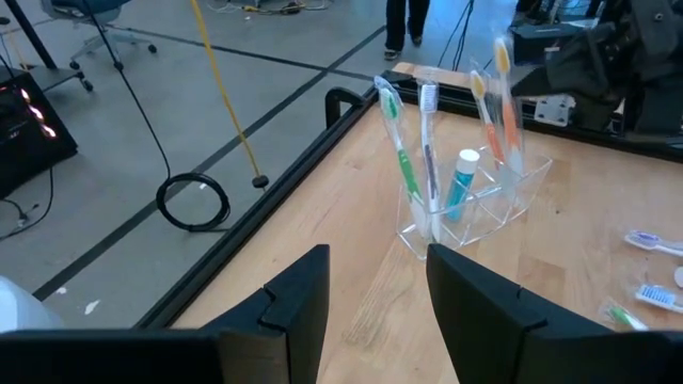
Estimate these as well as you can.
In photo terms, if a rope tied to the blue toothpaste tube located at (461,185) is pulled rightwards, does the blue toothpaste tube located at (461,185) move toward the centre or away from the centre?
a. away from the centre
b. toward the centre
a. away from the centre
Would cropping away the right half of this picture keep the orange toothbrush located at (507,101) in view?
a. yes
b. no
b. no
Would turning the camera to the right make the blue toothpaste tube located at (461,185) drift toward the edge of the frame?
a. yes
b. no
b. no
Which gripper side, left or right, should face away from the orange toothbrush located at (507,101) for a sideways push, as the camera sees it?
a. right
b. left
b. left
